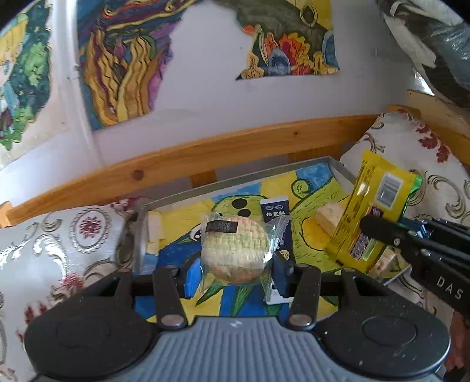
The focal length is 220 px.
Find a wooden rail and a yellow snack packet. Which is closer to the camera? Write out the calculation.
Wooden rail: at (206, 159), depth ≈ 35.5 cm
Yellow snack packet: at (373, 212), depth ≈ 18.9 cm
Compare the depths: 18.9 < 35.5
Closer to the camera: yellow snack packet
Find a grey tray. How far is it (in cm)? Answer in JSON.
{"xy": [235, 183], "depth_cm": 36.8}
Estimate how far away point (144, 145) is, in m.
0.377
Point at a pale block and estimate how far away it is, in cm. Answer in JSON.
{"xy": [327, 219], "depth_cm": 27.2}
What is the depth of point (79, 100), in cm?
29.3
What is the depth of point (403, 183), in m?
0.158
